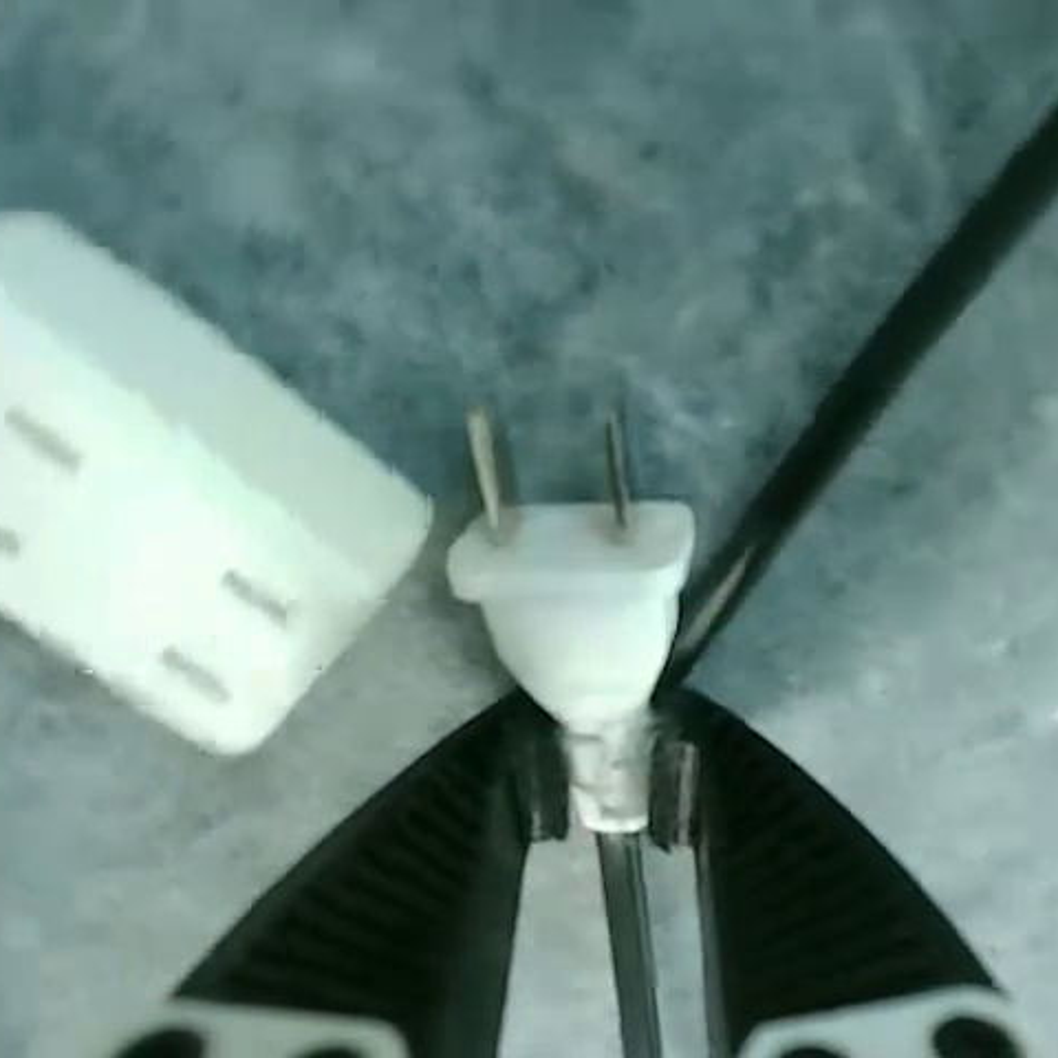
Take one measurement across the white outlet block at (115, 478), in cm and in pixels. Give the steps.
True size ≈ 3.1 cm
Edges: (15, 619), (219, 334)
Size in pixels = √((219 - 15)² + (619 - 334)²) = 350 px
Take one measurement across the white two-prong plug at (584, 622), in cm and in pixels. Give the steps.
True size ≈ 1.9 cm
Edges: (478, 605), (672, 636)
Size in pixels = √((672 - 478)² + (636 - 605)²) = 196 px
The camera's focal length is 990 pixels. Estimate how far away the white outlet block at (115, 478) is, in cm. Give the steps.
Distance from the camera = focal length × true size / size in pixels = 990 × 3.1 / 350 = 8.8 cm
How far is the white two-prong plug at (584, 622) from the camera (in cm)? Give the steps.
Distance from the camera = focal length × true size / size in pixels = 990 × 1.9 / 196 = 9.6 cm
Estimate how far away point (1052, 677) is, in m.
0.106
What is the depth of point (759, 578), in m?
0.103
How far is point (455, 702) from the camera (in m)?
0.114
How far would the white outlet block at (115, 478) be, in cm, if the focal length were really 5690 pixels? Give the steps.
Distance from the camera = focal length × true size / size in pixels = 5690 × 3.1 / 350 = 50.4 cm
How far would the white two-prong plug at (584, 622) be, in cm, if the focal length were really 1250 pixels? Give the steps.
Distance from the camera = focal length × true size / size in pixels = 1250 × 1.9 / 196 = 12.1 cm
